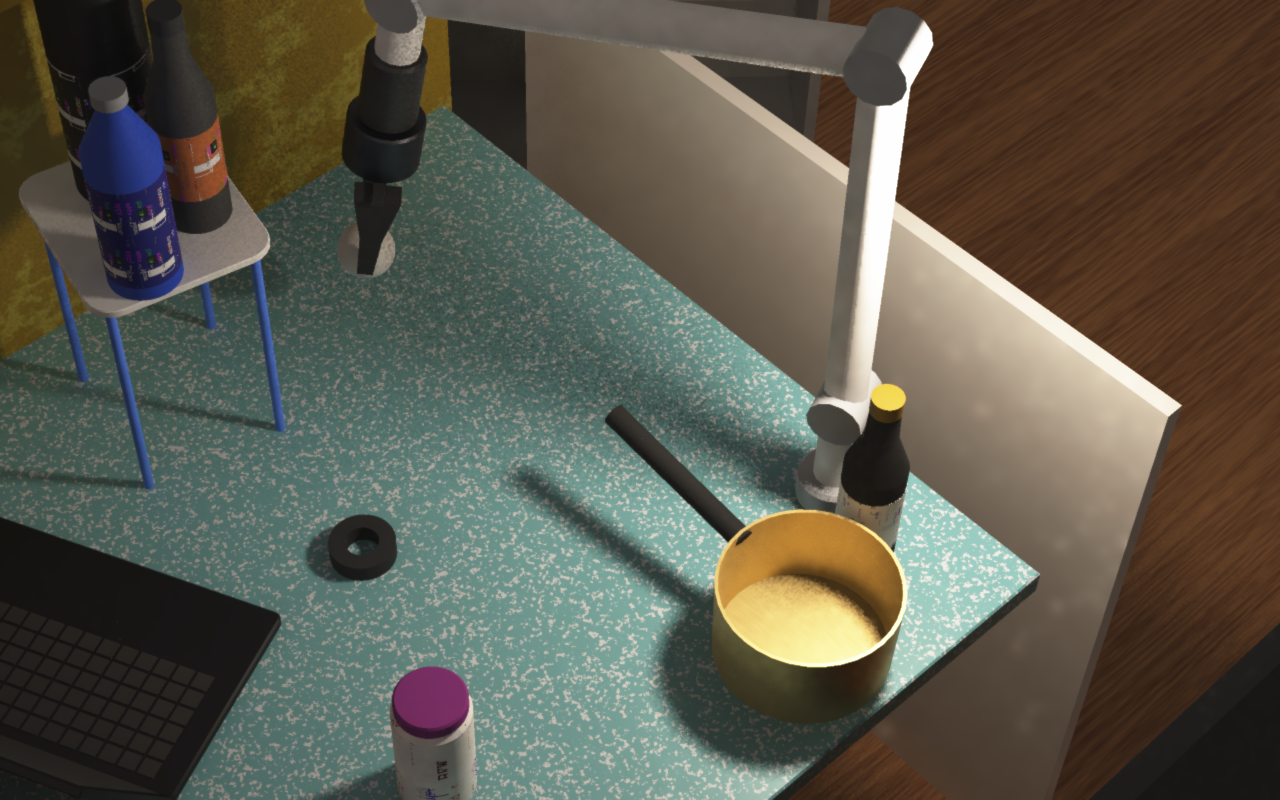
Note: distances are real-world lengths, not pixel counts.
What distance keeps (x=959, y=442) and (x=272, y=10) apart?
2.731 feet

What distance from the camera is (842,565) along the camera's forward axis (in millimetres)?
2034

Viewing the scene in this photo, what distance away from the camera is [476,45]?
3070 mm

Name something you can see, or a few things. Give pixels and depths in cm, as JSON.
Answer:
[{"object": "bottle", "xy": [877, 468], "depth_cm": 194.4}]

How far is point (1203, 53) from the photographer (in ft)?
12.04

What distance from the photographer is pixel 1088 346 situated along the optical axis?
2088 millimetres

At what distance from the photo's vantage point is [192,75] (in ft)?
6.08

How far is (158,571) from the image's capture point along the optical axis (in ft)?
6.67

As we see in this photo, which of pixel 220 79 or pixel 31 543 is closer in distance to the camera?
pixel 31 543

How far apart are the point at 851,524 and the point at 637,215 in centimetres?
68.8

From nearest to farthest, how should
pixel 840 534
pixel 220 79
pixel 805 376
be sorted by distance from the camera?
pixel 840 534
pixel 220 79
pixel 805 376

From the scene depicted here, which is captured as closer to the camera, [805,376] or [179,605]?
[179,605]

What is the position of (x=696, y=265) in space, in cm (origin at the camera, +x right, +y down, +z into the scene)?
(6.5, -15.4, 252.0)

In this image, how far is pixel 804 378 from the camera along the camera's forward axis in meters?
2.47

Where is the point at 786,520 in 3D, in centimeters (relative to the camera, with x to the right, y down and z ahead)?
(13.3, 10.9, 199.8)

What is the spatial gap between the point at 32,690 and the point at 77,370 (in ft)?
1.23

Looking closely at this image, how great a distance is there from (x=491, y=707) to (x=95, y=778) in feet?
1.16

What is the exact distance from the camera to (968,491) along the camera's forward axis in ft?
7.69
